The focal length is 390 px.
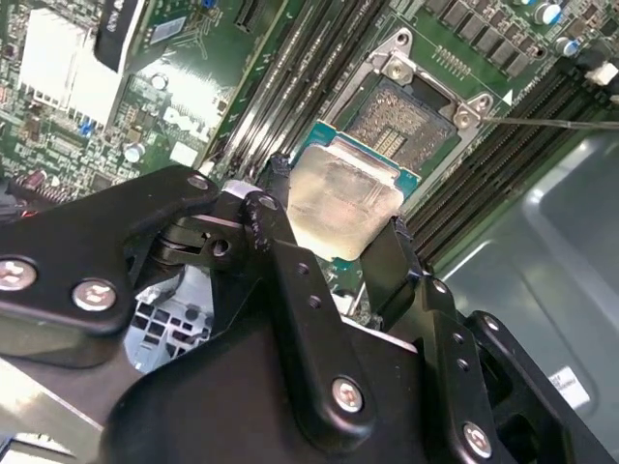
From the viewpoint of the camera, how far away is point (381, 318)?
0.126 meters

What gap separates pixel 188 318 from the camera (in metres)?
0.311

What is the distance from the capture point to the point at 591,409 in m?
0.153

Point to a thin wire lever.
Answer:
[542,122]

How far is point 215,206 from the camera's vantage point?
0.106m

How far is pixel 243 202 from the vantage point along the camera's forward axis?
11.4 cm

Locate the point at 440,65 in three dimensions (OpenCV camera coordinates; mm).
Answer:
(67, -83, 192)

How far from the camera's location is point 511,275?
0.713 feet

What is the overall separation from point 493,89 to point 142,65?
16.9 centimetres

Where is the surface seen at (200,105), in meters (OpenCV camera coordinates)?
(-0.057, -0.067, 0.205)

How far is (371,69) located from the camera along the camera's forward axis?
0.192 m

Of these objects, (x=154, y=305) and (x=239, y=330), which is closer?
(x=239, y=330)

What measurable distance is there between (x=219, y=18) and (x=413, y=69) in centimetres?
9.7

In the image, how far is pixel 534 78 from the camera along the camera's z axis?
195mm

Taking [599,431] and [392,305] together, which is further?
[599,431]

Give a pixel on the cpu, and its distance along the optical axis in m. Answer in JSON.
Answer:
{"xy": [343, 198], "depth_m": 0.142}

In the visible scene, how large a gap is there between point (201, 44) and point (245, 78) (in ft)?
0.140

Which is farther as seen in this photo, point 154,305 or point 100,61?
point 154,305

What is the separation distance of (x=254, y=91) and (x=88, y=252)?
0.148 m
